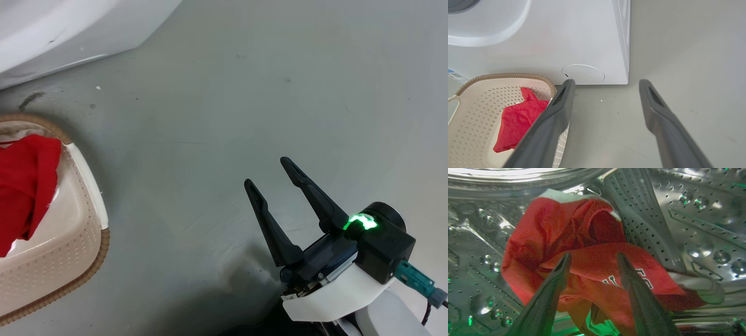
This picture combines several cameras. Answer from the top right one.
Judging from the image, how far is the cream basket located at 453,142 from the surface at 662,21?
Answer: 73.5 cm.
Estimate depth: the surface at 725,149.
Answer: 35.2 cm.
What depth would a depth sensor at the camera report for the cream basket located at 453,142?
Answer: 41.7 cm.
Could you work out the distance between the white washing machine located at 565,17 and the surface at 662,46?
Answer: 37.8 cm.
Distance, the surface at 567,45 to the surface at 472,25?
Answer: 21.1 cm.
